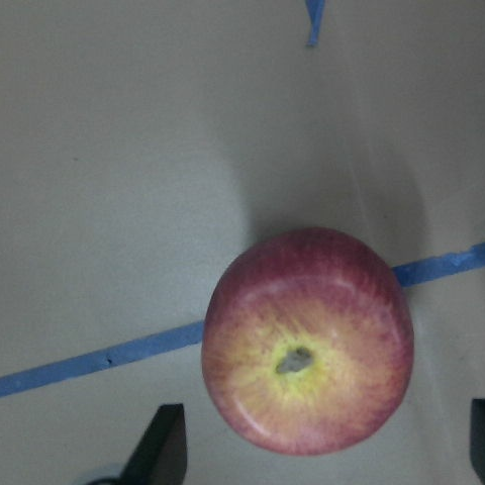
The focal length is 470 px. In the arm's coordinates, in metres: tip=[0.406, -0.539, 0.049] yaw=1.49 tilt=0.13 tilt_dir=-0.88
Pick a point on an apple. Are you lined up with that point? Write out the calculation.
Apple: at (306, 358)
Spot straight below the gripper: (325, 414)
Gap right in the picture ≈ -0.005 m
Gap up in the picture ≈ 0.027 m
Picture right, in the arm's axes = (cos(yaw), sin(yaw)) = (cos(1.49), sin(1.49)) = (0.081, 0.997)
Picture up, in the arm's axes = (-sin(yaw), cos(yaw)) = (-0.997, 0.081)
Move = gap right × picture right + gap up × picture up = -0.005 × (0.081, 0.997) + 0.027 × (-0.997, 0.081) = (-0.027, -0.003) m
New position = tip + move = (0.406, -0.539) + (-0.027, -0.003) = (0.379, -0.542) m
Distance to move = √((-0.027)² + (-0.003)²) = 0.027 m
Lined up (within 0.02 m)? 0.027 ≥ 0.02, so no
